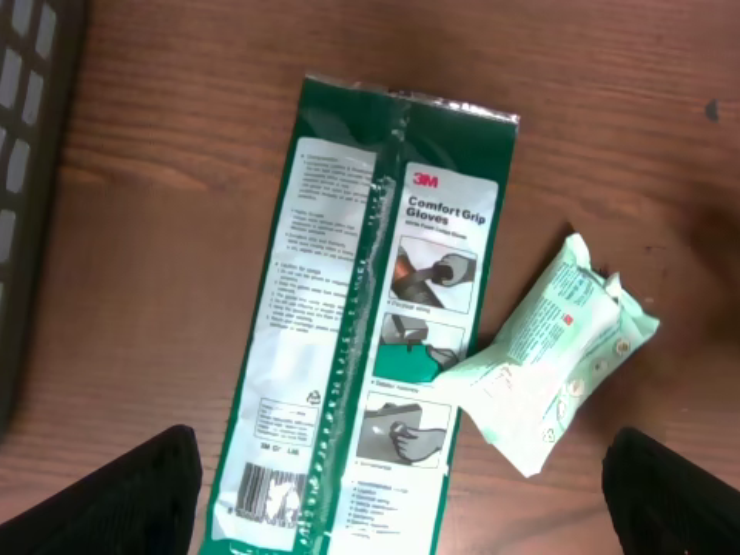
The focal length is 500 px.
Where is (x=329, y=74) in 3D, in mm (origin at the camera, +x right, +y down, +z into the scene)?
(-25, -128, 319)

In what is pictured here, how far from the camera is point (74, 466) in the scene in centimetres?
29.4

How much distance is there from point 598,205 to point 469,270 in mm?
100

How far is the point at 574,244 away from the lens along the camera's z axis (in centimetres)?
29.8

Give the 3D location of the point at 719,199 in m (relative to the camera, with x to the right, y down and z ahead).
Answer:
(0.236, -0.053, 0.323)

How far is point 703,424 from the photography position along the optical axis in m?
0.311

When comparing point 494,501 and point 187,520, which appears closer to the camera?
point 187,520

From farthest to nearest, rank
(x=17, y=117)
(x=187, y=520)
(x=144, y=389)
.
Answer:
1. (x=144, y=389)
2. (x=17, y=117)
3. (x=187, y=520)

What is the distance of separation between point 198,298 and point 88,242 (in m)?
0.072

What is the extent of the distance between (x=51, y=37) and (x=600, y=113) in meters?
0.333

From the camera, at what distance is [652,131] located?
0.325 metres

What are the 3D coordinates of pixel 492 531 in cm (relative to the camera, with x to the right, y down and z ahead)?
(7.5, 15.5, 30.0)

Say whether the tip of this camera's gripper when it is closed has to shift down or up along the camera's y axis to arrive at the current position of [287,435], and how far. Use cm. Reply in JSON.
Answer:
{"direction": "down", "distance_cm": 5.5}

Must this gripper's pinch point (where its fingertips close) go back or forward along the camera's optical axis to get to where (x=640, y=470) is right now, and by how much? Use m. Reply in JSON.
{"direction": "back", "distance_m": 0.018}

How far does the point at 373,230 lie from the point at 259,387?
112mm

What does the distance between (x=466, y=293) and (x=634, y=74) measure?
0.192 m

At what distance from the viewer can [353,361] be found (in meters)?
0.291

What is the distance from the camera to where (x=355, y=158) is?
30.5 cm

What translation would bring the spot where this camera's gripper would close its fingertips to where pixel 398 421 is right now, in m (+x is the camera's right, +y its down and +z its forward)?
(0.012, 0.050, 0.194)

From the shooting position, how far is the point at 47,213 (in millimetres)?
304

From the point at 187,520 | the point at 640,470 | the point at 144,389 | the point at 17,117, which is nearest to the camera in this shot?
the point at 640,470

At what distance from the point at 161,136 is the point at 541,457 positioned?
298mm

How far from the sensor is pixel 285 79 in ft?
1.040

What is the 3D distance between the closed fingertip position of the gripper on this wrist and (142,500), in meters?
0.043

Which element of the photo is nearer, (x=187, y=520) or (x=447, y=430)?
(x=187, y=520)

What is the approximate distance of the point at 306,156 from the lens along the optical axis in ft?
1.000

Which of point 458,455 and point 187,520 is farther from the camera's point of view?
point 458,455
